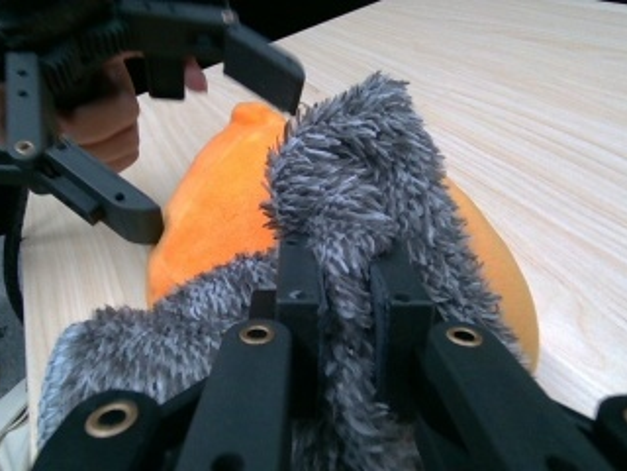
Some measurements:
Taking depth into account, what's the distance between the point at 71,320 and the point at 477,358? I need it in inches.
10 inches

Taking depth into account, what's the distance between the point at 202,50 and the point at 44,101? I need it in inches.
3 inches

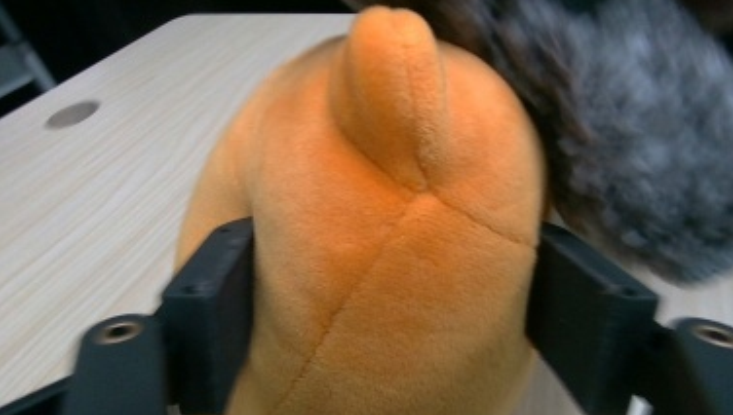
Taking depth into account, what's the distance between the point at 462,302 and the point at 338,267? I need it in inches.
1 inch

Taking depth into account, what's the distance between the point at 459,341 and the point at 16,217? I need it in inches.
13 inches

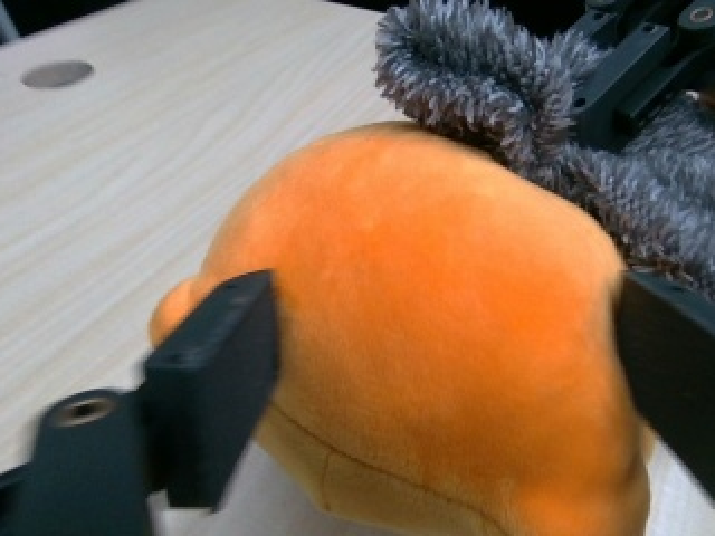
Taking depth into account, what's the distance between the point at 175,262 and the point at 606,284? I need it in inches.
8 inches

Taking depth into account, what's the distance between the point at 168,409 and the point at 170,32? I need it in inches.
19 inches

